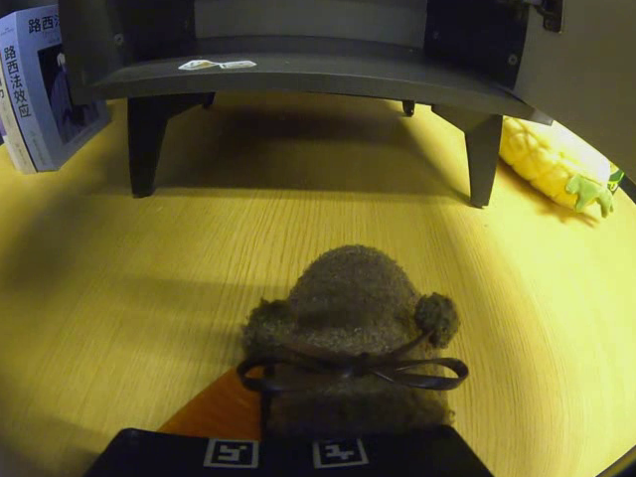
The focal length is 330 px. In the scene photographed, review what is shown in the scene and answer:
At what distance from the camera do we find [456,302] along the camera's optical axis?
0.201 meters

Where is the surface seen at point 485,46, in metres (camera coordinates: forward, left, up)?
(0.225, -0.165, 0.203)

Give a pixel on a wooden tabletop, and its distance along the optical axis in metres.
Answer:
(44, 297), 0.177 metres

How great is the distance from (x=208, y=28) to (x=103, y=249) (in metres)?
0.394

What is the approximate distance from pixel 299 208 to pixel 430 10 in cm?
38.5

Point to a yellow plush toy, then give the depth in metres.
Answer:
(556, 164), 0.270 metres

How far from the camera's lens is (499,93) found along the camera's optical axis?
0.192 m

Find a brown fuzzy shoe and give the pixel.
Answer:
(351, 327)

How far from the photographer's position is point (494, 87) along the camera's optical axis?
20.8 centimetres

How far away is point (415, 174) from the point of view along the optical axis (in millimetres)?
311

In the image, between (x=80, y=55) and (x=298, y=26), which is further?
(x=298, y=26)

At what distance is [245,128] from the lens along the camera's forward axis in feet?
1.206

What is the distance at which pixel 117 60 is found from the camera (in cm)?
19.8

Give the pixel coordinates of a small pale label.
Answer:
[204,64]

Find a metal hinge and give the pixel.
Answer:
[541,2]

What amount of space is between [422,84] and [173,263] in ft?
0.721

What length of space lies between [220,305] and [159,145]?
177mm

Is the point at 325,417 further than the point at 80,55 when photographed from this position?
No

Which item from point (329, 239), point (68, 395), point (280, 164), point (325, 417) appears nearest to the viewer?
point (325, 417)

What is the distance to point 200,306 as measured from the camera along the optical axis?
19.1 centimetres

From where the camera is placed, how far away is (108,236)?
0.743 feet

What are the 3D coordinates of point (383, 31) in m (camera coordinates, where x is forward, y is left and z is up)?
(0.378, -0.104, 0.344)
